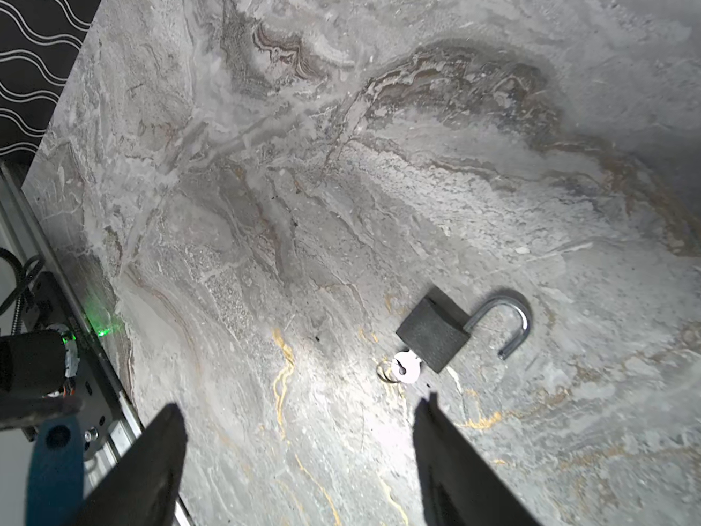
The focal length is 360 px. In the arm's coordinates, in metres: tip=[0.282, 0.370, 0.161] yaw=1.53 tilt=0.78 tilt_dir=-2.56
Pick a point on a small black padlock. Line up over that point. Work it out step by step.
Small black padlock: at (434, 335)
Where the gripper would land: (411, 340)
Gap right in the image ≈ 0.013 m
Gap up in the image ≈ 0.003 m
Image right, in the arm's axes = (cos(yaw), sin(yaw)) = (cos(1.53), sin(1.53)) = (0.041, 0.999)
Image up, in the arm's axes = (-sin(yaw), cos(yaw)) = (-0.999, 0.041)
Move = gap right * image right + gap up * image up = 0.013 * (0.041, 0.999) + 0.003 * (-0.999, 0.041) = (-0.002, 0.013) m
New position = tip + move = (0.282, 0.370) + (-0.002, 0.013) = (0.280, 0.383) m
Distance to move = sqrt((-0.002)^2 + 0.013^2) = 0.013 m
Lined up before the move (within 0.02 m)? 0.013 < 0.02, so yes
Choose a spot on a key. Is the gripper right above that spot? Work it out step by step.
Key: at (405, 369)
Where the gripper would land: (411, 340)
Gap right in the image ≈ -0.006 m
Gap up in the image ≈ -0.018 m
Image right, in the arm's axes = (cos(yaw), sin(yaw)) = (cos(1.53), sin(1.53)) = (0.041, 0.999)
Image up, in the arm's axes = (-sin(yaw), cos(yaw)) = (-0.999, 0.041)
Move = gap right * image right + gap up * image up = -0.006 * (0.041, 0.999) + (-0.018) * (-0.999, 0.041) = (0.018, -0.007) m
New position = tip + move = (0.282, 0.370) + (0.018, -0.007) = (0.300, 0.363) m
Distance to move = sqrt(0.018^2 + (-0.007)^2) = 0.019 m
Lined up (within 0.02 m)? 0.019 < 0.02, so yes
